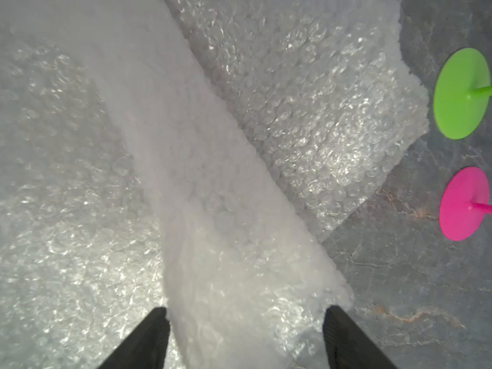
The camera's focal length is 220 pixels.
fingertip-to-bubble wrap seen at x=304, y=67 lateral offset (metres) = right by 0.042
the bubble wrap seen at x=304, y=67 depth along approach from the jaw tips (metres) = 0.099
the bubble wrap seen at x=304, y=67 up/down offset (gripper frame) (metres) = up by 0.092
